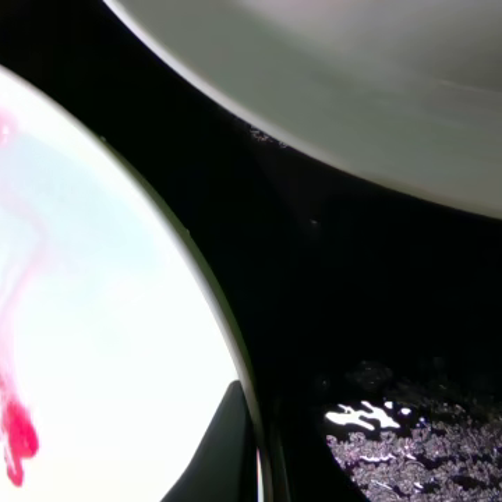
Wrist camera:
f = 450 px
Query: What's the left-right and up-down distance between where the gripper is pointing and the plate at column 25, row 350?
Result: left by 2.2 inches, then up by 0.1 inches
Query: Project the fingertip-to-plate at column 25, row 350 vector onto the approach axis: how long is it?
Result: 0.8 inches
